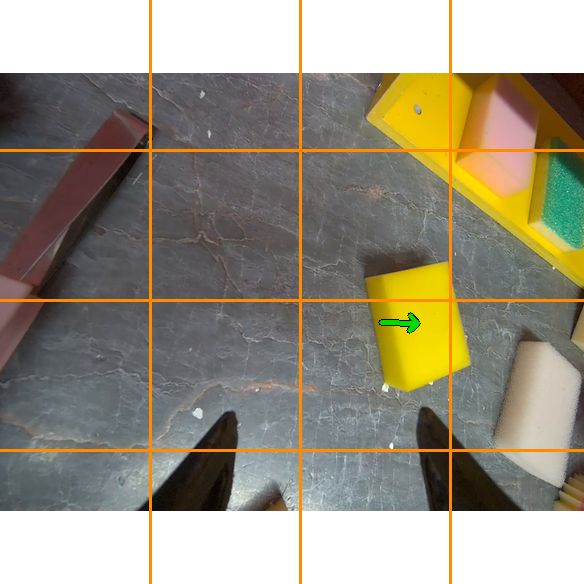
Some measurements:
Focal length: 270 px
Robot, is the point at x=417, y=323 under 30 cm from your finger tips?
Yes.
